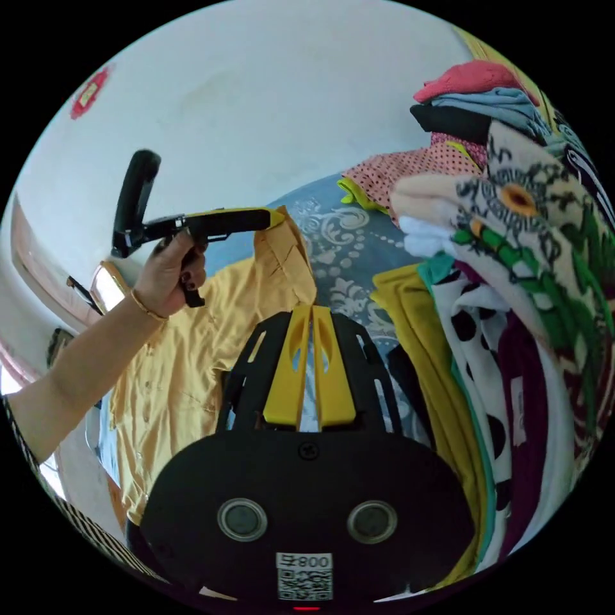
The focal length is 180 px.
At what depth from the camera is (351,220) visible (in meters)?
0.29

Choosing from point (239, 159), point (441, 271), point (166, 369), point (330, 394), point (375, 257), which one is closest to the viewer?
point (330, 394)

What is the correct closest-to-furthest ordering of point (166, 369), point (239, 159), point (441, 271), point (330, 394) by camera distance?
point (330, 394), point (441, 271), point (166, 369), point (239, 159)

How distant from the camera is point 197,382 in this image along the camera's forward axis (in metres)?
0.24

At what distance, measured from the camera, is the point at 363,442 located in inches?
1.80

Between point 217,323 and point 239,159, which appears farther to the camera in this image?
point 239,159

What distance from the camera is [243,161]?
39.7cm

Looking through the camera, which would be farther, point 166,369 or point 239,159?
point 239,159

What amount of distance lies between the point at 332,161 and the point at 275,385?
1.976 ft

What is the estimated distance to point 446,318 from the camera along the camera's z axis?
83 millimetres

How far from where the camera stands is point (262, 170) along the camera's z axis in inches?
16.83

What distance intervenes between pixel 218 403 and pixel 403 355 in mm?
233

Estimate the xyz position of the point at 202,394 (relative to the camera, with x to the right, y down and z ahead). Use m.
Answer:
(-0.158, 0.121, 0.220)

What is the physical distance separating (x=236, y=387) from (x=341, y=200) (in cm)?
38.6

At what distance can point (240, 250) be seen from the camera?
1.300 ft

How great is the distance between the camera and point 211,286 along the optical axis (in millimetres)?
346

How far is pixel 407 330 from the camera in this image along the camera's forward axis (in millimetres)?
132

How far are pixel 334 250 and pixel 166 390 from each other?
1.342 ft

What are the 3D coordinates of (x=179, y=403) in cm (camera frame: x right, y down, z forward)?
(-22.4, 15.6, 23.4)

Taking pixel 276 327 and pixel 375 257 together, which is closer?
pixel 276 327

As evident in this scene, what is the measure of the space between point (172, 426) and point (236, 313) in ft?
0.76

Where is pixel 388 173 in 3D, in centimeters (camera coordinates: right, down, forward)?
(13.9, -24.5, 24.3)

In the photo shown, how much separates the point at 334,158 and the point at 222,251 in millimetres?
428
